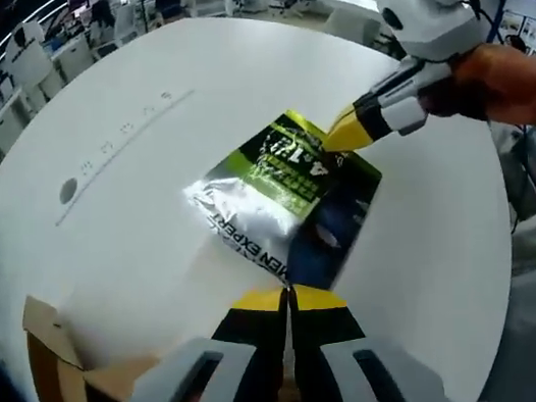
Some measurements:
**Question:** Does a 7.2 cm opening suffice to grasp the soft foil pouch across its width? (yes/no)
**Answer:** no

